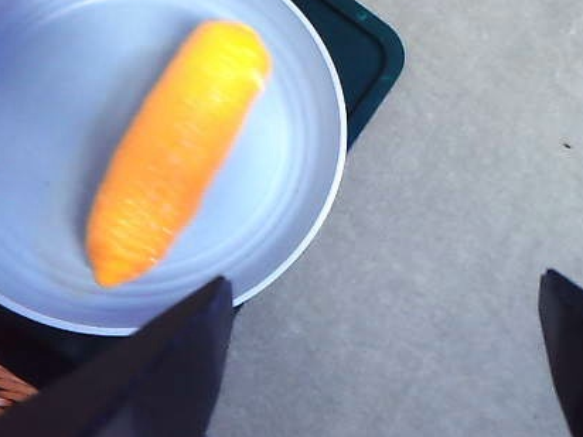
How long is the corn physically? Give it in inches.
5.7 in
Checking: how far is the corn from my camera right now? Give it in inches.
12.1 in
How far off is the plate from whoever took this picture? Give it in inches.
13.0 in
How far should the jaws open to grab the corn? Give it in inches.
1.9 in
